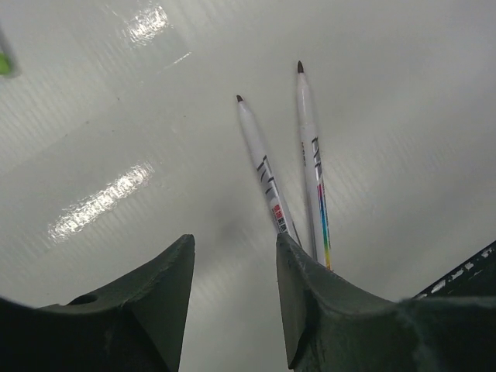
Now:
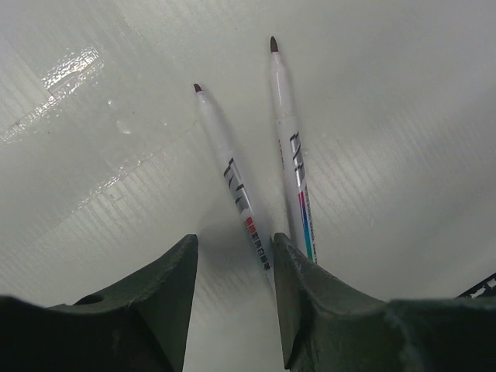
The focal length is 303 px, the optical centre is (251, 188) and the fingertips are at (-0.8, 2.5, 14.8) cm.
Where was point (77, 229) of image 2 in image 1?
[128, 214]
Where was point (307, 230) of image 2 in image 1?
[323, 216]
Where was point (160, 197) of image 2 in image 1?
[202, 186]
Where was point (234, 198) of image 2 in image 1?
[265, 188]
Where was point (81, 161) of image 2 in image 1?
[138, 156]
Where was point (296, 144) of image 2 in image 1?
[316, 146]
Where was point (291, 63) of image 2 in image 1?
[313, 82]
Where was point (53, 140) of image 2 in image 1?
[115, 137]
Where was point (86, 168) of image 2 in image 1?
[141, 162]
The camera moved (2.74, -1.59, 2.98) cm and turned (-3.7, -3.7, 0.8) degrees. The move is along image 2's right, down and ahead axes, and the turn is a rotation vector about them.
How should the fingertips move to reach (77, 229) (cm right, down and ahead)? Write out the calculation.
In image 1: (128, 214)
Lens distortion: small
Without the rotation = (128, 214) rotated by (3.7, 3.7, -0.8) degrees = (151, 196)
Disparity in x = 151 - 77 = 74 px
Pixels from centre = 151 - 251 = -100 px
Depth = (focal length * move right - pixels from centre * move ahead) / disparity = (303 * 2.74 - (-100) * 2.98) / 74 = (830.22 - (-298)) / 74 = 1128.22 / 74 = 15.2 cm
Right of the camera = (x - centre x) * depth / focal length = (77 - 251) * 15.2 / 303 = -8.7 cm
Down from the camera = (y - centre y) * depth / focal length = (229 - 188) * 15.2 / 303 = 2.1 cm
From the fingertips = (right, down, depth) - fingertips = (-8.7, 2.1, 15.2) - (-0.8, 2.5, 14.8) = (-7.9, -0.4, 0.4) cm
Between the fingers? no
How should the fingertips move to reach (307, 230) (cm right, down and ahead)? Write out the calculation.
In image 1: (323, 216)
Lens distortion: small
Without the rotation = (323, 216) rotated by (3.7, 3.7, -0.8) degrees = (344, 196)
Disparity in x = 344 - 307 = 37 px
Pixels from centre = 344 - 251 = 93 px
Depth = (focal length * move right - pixels from centre * move ahead) / disparity = (303 * 2.74 - 93 * 2.98) / 37 = (830.22 - 277.14) / 37 = 553.08 / 37 = 14.9 cm
Right of the camera = (x - centre x) * depth / focal length = (307 - 251) * 14.9 / 303 = 2.8 cm
Down from the camera = (y - centre y) * depth / focal length = (230 - 188) * 14.9 / 303 = 2.1 cm
From the fingertips = (right, down, depth) - fingertips = (2.8, 2.1, 14.9) - (-0.8, 2.5, 14.8) = (3.6, -0.4, 0.1) cm
Between the fingers? maybe
